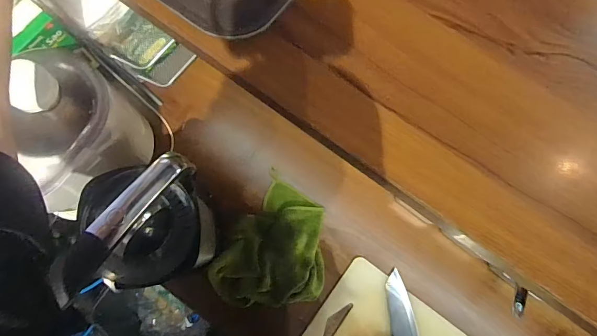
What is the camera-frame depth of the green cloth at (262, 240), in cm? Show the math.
Edge pixels: (272, 168), (272, 306)
Actual span parallel to the image plane ≈ 25.0 cm
Span in the image = 306 - 168 = 138 px
Focal length ≈ 390 px
Depth = focal length * actual span / span in the image = 390 * 25.0 / 138 = 70.7 cm
